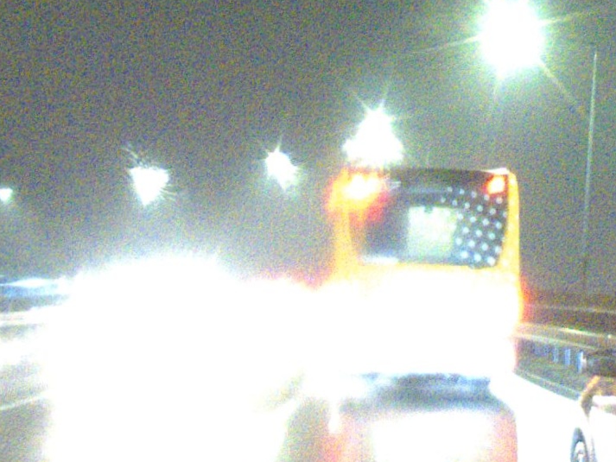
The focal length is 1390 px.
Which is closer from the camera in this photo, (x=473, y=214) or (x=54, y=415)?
(x=54, y=415)

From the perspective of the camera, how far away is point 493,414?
1837 cm

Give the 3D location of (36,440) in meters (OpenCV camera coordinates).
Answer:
(-2.67, 1.99, 14.22)

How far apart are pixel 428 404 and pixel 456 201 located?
2.62 m

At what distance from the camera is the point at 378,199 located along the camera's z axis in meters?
18.5

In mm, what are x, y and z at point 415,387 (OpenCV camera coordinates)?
(1432, 1977, 18439)

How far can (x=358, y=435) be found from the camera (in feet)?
60.5

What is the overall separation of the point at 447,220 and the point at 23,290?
32.2 m

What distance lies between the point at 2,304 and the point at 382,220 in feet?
92.3

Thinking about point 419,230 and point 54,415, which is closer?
point 54,415

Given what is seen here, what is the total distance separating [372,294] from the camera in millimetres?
18386

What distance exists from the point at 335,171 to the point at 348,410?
9.98 feet

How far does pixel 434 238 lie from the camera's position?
60.5ft

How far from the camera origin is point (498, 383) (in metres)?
18.4

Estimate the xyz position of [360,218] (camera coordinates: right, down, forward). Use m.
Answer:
(0.70, -0.17, 18.51)

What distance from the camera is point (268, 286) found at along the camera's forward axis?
221 ft

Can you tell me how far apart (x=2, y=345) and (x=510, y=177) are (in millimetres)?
15585

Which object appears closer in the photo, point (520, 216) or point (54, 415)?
point (54, 415)

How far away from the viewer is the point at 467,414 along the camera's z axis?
1768cm

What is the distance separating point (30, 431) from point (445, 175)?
20.7ft

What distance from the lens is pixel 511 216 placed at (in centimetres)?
1849
